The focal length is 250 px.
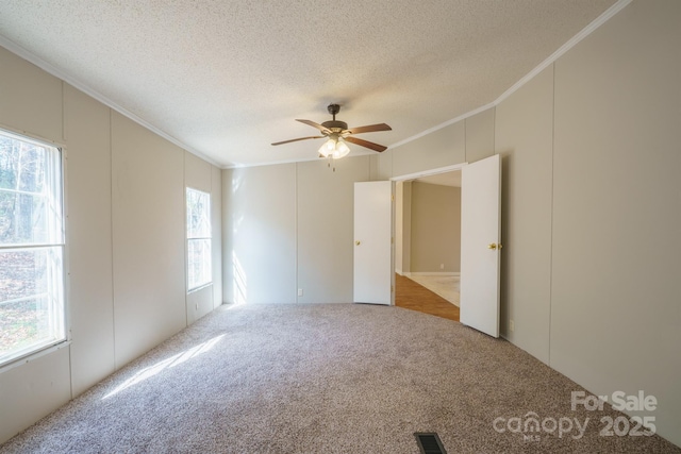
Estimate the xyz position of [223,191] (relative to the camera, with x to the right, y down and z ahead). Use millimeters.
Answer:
(-2260, -681, 4875)

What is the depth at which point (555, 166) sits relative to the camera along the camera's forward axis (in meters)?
2.24

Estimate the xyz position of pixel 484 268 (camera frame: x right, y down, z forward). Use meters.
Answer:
(1.74, 0.50, 3.04)

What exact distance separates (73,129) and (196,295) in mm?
2673

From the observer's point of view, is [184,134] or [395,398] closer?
[395,398]

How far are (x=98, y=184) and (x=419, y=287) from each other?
5908 mm

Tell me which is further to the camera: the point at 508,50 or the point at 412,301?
the point at 412,301

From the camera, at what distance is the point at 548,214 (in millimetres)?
2326

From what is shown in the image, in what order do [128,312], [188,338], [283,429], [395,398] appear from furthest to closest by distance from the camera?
1. [188,338]
2. [128,312]
3. [395,398]
4. [283,429]

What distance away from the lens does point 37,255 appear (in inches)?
75.2

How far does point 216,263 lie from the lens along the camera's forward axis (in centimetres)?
465

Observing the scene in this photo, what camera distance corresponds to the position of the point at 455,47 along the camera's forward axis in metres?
1.93

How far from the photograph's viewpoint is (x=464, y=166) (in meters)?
3.29

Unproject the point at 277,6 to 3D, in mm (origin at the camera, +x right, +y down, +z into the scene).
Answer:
(-387, -1347, 1537)

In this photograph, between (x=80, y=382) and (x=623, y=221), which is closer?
(x=623, y=221)

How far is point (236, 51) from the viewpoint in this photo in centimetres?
190

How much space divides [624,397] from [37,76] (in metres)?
4.80

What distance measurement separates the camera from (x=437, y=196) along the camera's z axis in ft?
25.9

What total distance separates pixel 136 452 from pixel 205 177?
12.3 ft

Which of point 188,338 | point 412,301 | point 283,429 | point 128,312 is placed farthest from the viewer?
point 412,301

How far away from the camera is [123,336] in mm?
2592

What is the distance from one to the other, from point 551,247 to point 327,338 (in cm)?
257

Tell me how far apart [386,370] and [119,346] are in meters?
2.68
